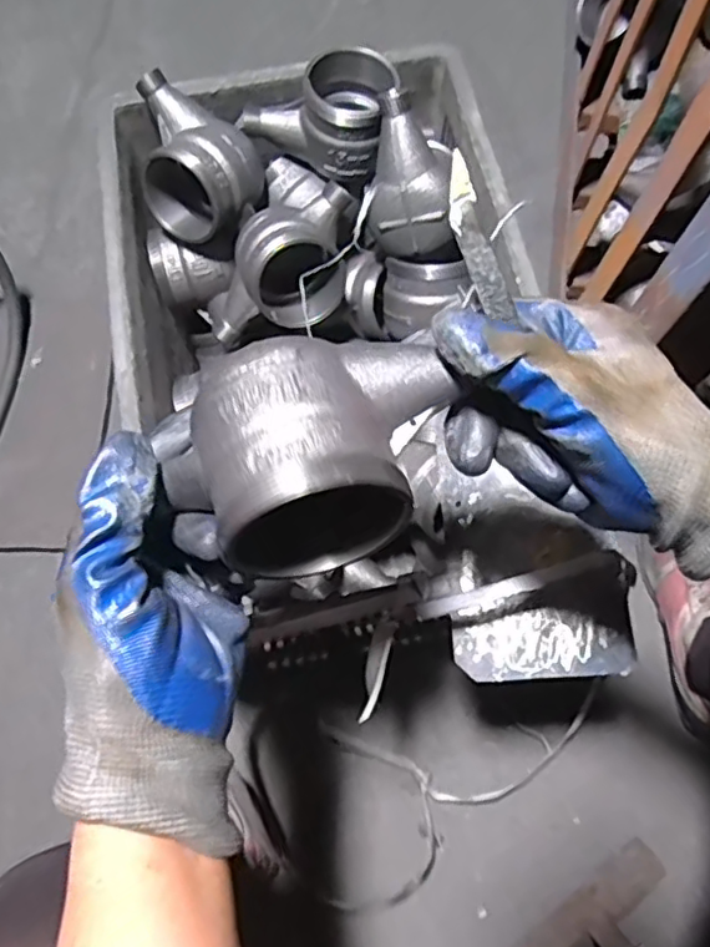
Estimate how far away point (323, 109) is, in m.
0.57
